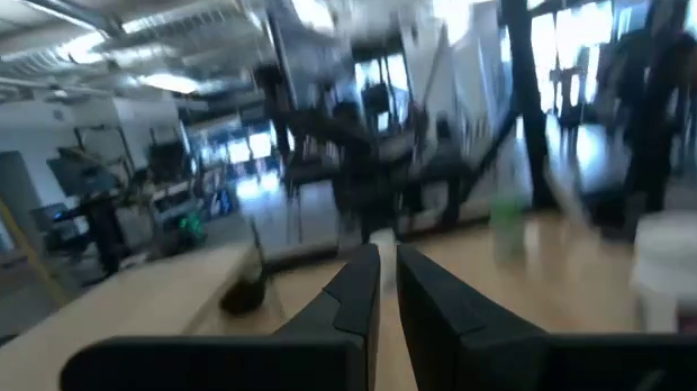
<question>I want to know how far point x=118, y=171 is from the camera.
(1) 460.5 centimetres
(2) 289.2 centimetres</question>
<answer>1</answer>
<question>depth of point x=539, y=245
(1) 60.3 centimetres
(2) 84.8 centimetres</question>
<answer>1</answer>
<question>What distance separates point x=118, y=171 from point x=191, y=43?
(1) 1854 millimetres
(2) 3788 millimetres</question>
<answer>1</answer>
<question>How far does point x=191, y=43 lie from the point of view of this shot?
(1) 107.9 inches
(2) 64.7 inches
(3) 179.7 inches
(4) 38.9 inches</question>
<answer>3</answer>
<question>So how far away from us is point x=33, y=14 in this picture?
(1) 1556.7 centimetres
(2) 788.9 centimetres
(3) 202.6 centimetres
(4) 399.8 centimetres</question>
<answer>4</answer>
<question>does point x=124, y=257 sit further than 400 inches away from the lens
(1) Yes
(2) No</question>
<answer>2</answer>
